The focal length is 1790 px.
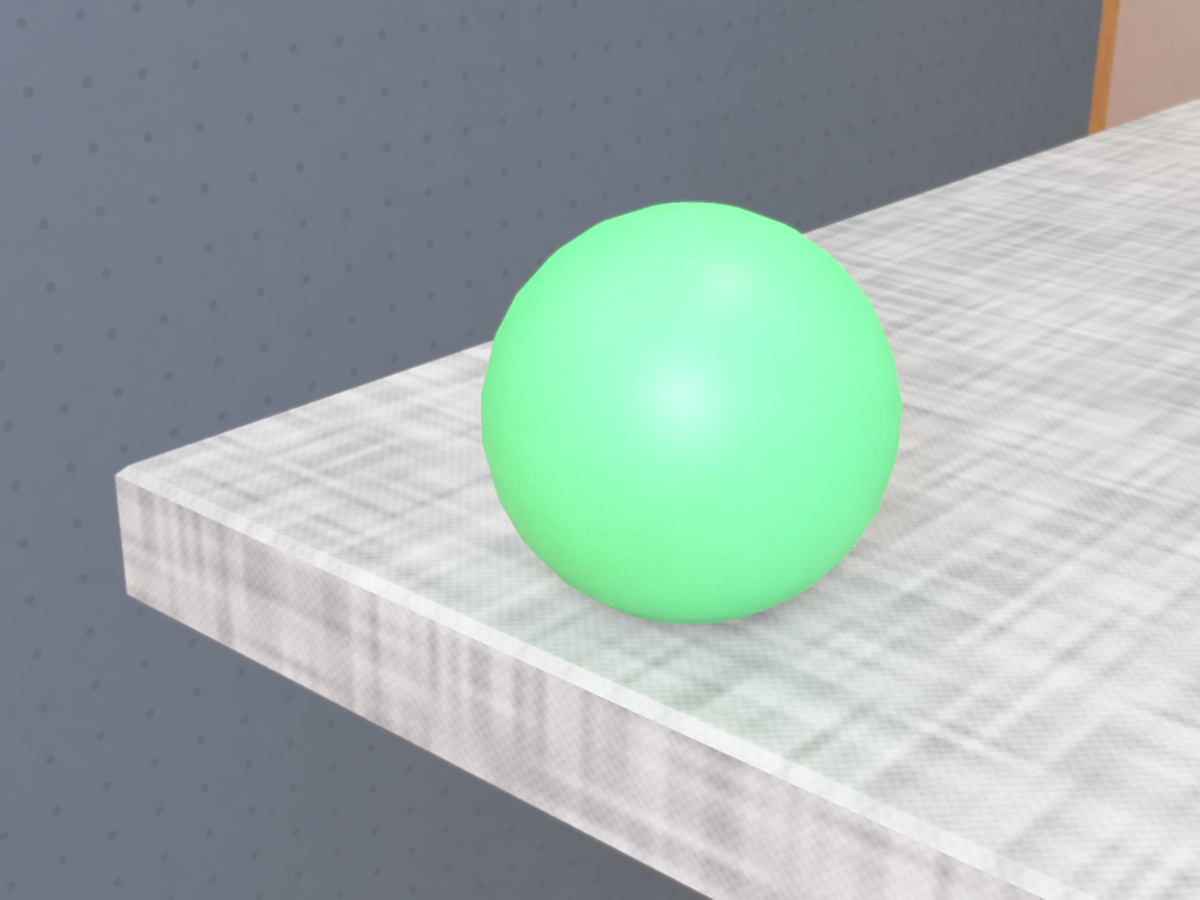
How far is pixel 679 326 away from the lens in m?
0.256

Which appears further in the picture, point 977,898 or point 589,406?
point 589,406

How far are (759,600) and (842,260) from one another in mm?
228

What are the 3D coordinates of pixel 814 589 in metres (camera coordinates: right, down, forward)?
(0.036, 0.024, 0.304)

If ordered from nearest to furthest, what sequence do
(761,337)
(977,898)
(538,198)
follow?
(977,898) < (761,337) < (538,198)

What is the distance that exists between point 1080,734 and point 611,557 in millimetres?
73

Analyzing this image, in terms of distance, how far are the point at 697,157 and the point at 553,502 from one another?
2.211 ft

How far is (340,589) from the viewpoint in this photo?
12.26 inches

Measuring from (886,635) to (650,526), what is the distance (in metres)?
0.053

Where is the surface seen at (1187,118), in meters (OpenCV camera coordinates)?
(0.215, -0.122, 0.658)

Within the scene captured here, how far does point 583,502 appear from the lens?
261 millimetres

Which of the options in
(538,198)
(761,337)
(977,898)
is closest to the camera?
(977,898)

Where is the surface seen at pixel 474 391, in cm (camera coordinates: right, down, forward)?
(-2.7, -1.3, 39.0)

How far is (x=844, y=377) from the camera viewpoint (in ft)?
0.858

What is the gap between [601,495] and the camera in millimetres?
259

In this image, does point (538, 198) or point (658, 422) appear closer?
point (658, 422)

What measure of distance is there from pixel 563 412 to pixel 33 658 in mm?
483

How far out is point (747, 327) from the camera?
25.6cm

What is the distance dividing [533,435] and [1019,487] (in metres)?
0.121

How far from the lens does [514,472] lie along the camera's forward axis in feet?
0.886

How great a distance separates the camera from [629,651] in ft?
0.929

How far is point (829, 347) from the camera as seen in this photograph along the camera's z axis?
261mm
